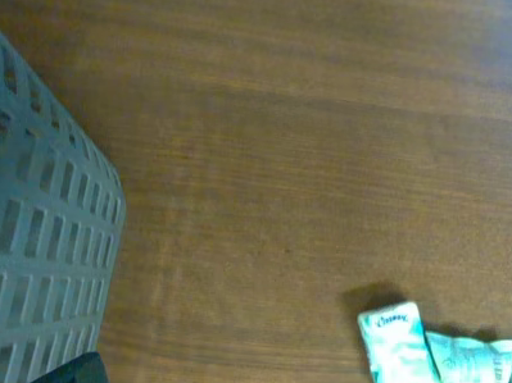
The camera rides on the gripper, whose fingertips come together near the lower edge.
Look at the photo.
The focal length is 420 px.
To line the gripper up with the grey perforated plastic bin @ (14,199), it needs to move 15.1 cm to the left.
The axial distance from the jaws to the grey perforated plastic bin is 12.0 cm.
